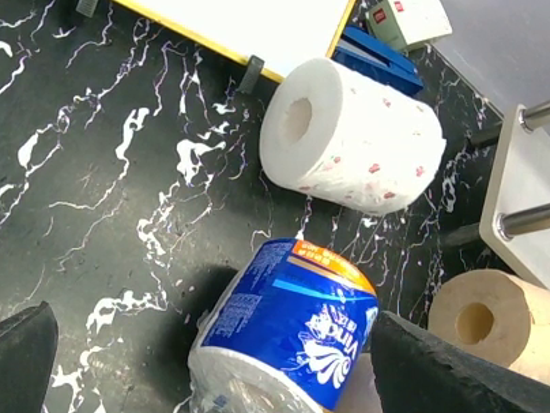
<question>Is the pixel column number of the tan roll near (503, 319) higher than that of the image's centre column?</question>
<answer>yes</answer>
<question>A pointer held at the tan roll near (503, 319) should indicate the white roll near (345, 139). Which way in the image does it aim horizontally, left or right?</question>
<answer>left</answer>
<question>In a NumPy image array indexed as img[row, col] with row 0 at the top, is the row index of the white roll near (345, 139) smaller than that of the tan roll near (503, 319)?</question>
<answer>yes</answer>
